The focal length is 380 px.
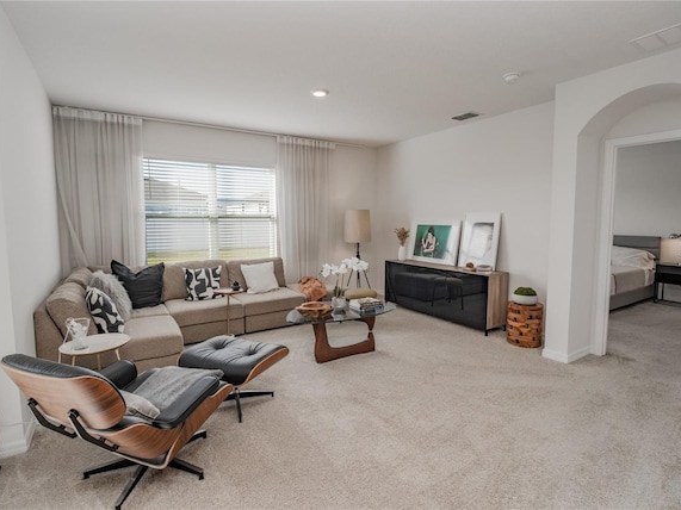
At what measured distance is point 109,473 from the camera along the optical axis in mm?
2008

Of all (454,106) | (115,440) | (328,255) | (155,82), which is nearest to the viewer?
(115,440)

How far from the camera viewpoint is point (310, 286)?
4.74 m

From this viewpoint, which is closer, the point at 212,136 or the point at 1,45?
the point at 1,45

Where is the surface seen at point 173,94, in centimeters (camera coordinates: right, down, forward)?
(-158, -151, 362)

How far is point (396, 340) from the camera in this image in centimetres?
415

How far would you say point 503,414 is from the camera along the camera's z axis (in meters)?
2.60

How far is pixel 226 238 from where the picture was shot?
5.19 metres

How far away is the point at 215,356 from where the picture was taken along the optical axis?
2683mm

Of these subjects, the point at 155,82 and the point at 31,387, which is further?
the point at 155,82

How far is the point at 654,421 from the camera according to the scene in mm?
2495

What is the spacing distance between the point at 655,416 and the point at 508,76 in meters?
2.69

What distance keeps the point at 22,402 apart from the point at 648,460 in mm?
3523

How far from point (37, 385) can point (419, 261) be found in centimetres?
452

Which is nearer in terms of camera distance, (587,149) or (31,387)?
(31,387)

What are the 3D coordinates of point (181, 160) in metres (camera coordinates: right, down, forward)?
(-1.97, -1.18, 4.77)

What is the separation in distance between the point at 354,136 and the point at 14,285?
430 centimetres

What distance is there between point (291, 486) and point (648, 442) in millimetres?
2074

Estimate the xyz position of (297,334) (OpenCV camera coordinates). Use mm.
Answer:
(-490, 901, 4373)

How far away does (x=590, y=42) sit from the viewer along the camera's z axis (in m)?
2.58

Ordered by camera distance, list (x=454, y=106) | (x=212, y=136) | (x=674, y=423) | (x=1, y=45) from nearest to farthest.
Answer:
(x=1, y=45)
(x=674, y=423)
(x=454, y=106)
(x=212, y=136)

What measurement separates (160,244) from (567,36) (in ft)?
14.8

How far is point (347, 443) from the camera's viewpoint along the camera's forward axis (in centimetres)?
226
